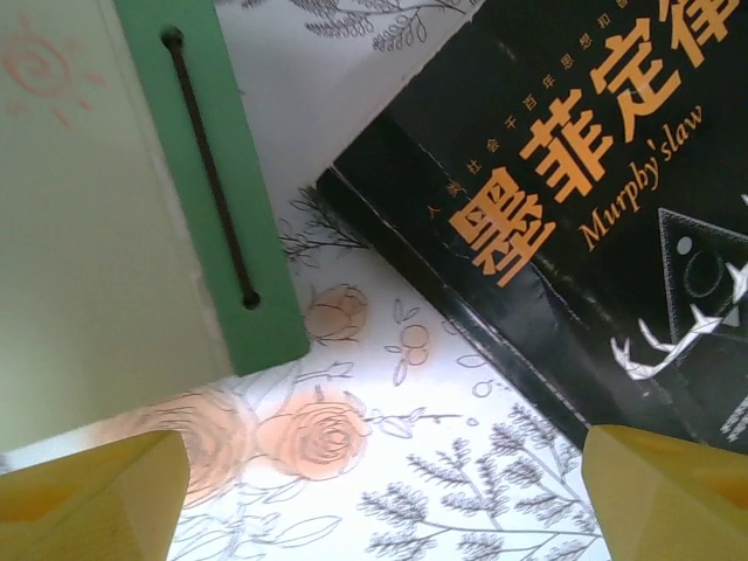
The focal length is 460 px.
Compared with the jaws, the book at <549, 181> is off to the right.
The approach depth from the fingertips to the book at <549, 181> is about 6.1 cm.
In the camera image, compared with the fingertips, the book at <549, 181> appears higher.
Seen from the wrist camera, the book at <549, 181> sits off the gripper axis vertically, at 4.1 cm up.
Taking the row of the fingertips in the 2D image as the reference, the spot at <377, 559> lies below it.
